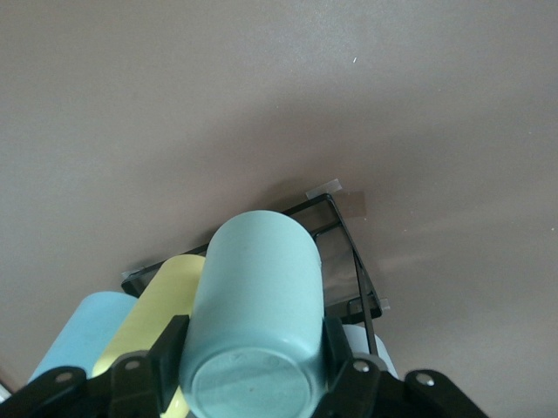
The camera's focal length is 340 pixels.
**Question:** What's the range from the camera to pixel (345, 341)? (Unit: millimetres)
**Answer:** 131 millimetres

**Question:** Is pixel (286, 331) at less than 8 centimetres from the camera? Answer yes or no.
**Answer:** no

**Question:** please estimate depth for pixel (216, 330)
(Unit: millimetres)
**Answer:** 125 millimetres

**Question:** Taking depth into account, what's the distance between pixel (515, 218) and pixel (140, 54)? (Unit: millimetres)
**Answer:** 334 millimetres

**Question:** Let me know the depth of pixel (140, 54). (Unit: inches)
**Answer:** 10.3 inches

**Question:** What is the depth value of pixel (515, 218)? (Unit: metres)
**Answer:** 0.282 metres

